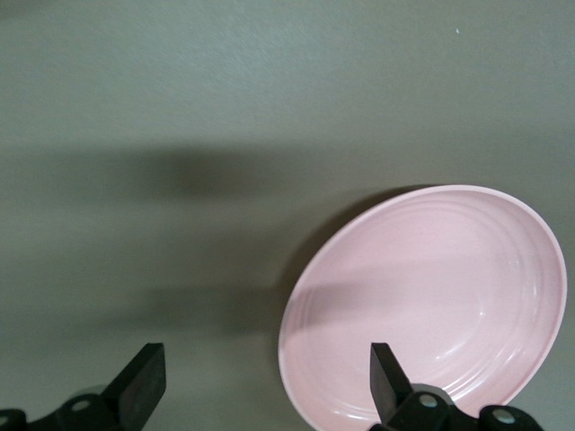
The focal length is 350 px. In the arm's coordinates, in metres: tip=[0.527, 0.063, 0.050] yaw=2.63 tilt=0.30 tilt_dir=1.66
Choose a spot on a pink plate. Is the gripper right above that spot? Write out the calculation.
Pink plate: at (447, 274)
Going straight down, the gripper lands at: (257, 289)
Error right in the image: about 0.130 m
Error up in the image: about -0.003 m
Image right, in the arm's axes = (cos(yaw), sin(yaw)) = (cos(2.63), sin(2.63)) = (-0.872, 0.490)
Image up, in the arm's axes = (-sin(yaw), cos(yaw)) = (-0.490, -0.872)
Move = error right * image right + error up * image up = 0.130 * (-0.872, 0.490) + (-0.003) * (-0.490, -0.872) = (-0.112, 0.066) m
Target = tip + move = (0.527, 0.063) + (-0.112, 0.066) = (0.415, 0.129) m
Distance to move = sqrt((-0.112)^2 + 0.066^2) = 0.130 m
Lined up (within 0.02 m)? 0.130 >= 0.02, so no
